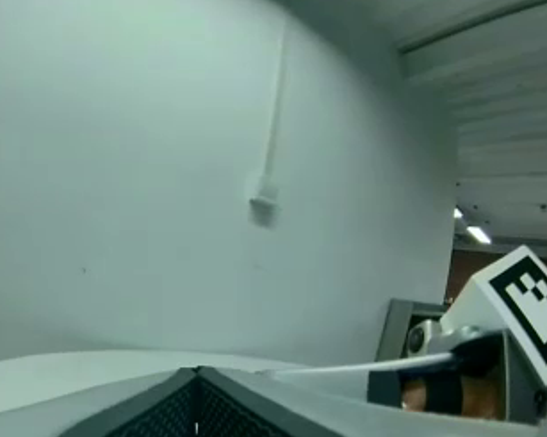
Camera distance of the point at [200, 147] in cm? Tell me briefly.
80.4 cm or so.

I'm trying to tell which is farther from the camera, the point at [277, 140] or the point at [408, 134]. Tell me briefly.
The point at [408, 134] is deeper.

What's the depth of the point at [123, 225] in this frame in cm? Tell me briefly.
65.8 cm from the camera.

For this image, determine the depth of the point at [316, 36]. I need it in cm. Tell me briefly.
Around 114.8 cm.

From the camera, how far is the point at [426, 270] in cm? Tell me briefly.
Depth: 168.4 cm.

